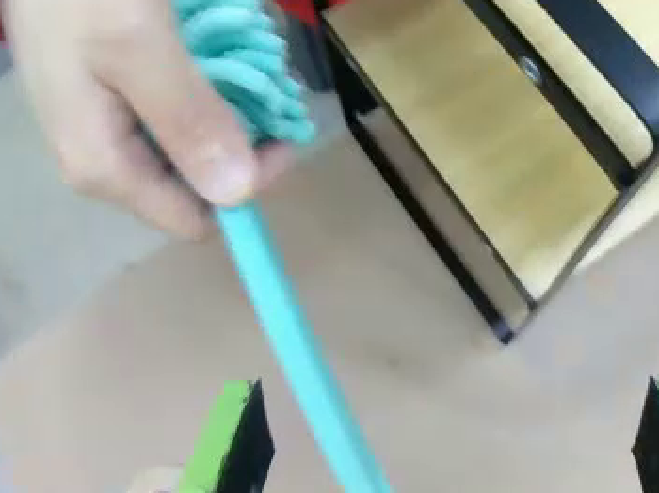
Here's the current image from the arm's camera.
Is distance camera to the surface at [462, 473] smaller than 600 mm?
Yes.

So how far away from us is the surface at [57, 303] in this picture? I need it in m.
1.510 m.

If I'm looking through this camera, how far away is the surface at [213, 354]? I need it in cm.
49.4 cm.

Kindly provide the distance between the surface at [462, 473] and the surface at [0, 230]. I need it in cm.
148.3 cm.

